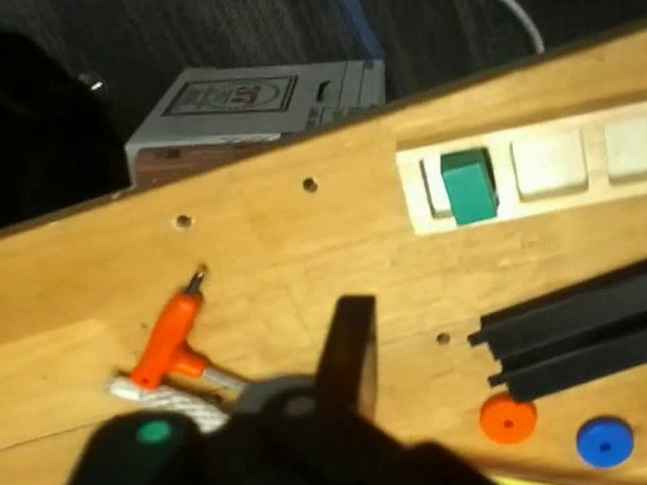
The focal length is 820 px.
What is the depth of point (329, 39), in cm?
132.6
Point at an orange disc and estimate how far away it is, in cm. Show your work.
Pixel: (509, 418)
Edges: (481, 410), (532, 430)
Apparent size = √((532 − 481)² + (430 − 410)²) = 55 px
Actual size ≈ 3.7 cm
Distance from the camera = focal length × actual size ÷ apparent size = 820 × 3.7 ÷ 55 = 55.2 cm
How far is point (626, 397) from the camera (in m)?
0.54
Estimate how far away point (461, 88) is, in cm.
44.5
